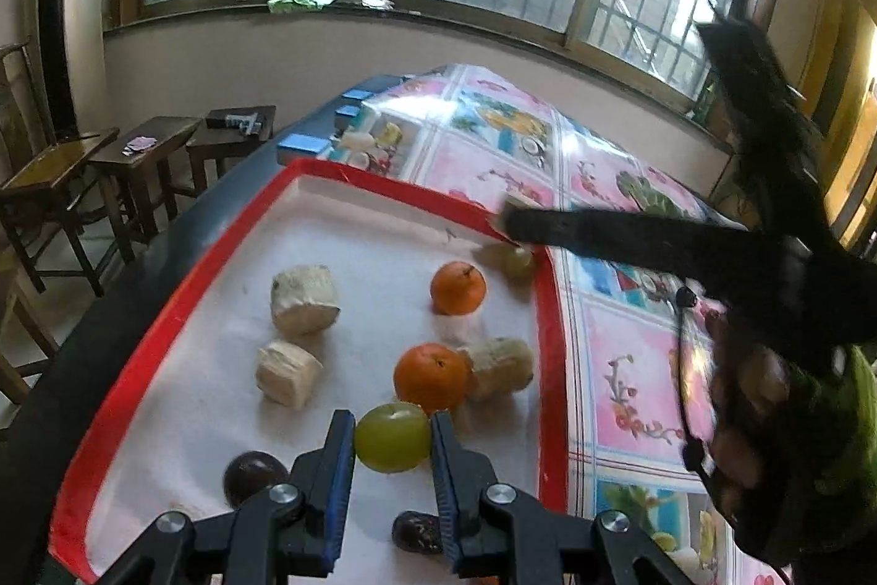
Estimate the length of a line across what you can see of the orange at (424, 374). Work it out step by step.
Real span: about 3.6 cm
Edges: (398, 361), (465, 394)
Span in the image = sqrt((465 - 398)^2 + (394 - 361)^2) = 75 px
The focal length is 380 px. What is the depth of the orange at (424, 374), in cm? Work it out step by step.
Distance = focal length * real span / span in the image = 380 * 3.6 / 75 = 18.2 cm
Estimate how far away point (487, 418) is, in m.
0.194
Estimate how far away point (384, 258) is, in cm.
25.6
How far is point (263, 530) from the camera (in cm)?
6.6
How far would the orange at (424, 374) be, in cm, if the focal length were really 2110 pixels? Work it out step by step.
Distance = focal length * real span / span in the image = 2110 * 3.6 / 75 = 101.3 cm
